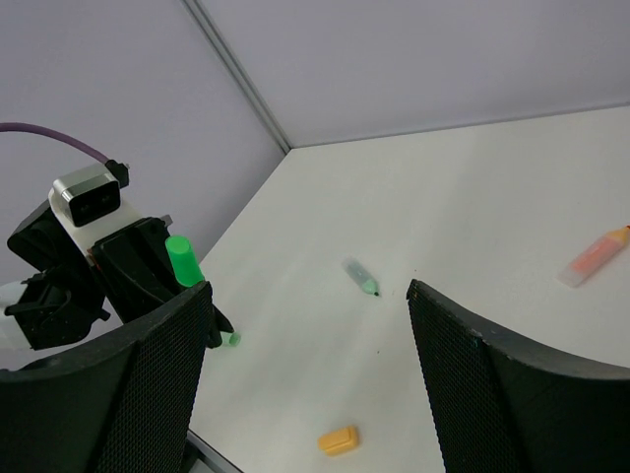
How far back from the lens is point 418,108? 83.3 cm
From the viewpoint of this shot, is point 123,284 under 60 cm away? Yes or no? Yes
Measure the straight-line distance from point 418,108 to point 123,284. 71.8 cm
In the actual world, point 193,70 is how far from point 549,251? 85.5 cm
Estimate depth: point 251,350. 62.5 cm
